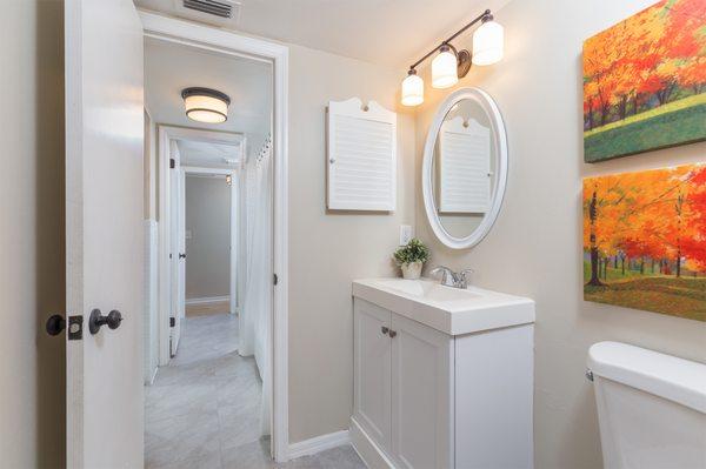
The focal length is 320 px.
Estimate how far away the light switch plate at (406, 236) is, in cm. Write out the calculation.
Endpoints: (404, 224), (404, 245)
Actual size ≈ 13.0 cm
Size in pixels = 245 − 224 = 21 px
Distance = focal length × actual size ÷ size in pixels = 320 × 13.0 ÷ 21 = 198.1 cm
